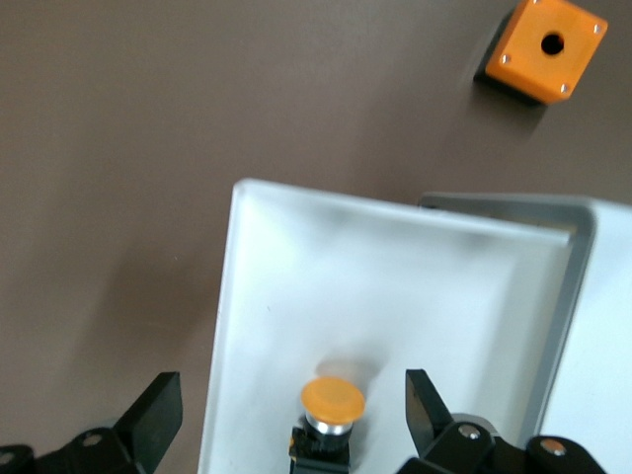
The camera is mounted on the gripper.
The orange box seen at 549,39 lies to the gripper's right.
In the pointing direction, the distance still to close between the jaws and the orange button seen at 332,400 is six centimetres.
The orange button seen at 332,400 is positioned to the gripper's right.
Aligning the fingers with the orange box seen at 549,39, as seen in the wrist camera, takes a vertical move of twenty-two centimetres up.
